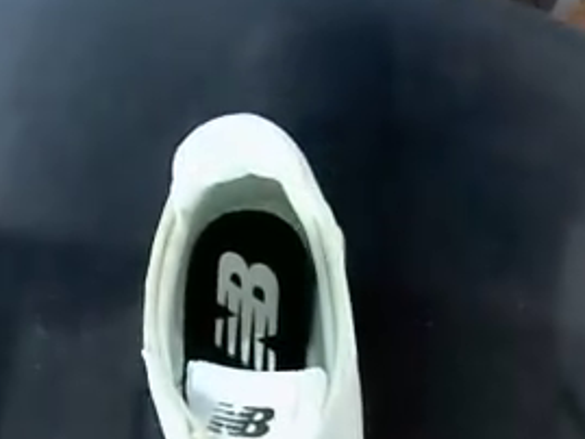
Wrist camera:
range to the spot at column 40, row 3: 38 cm.
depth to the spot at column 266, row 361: 20 cm.
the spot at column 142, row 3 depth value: 36 cm.
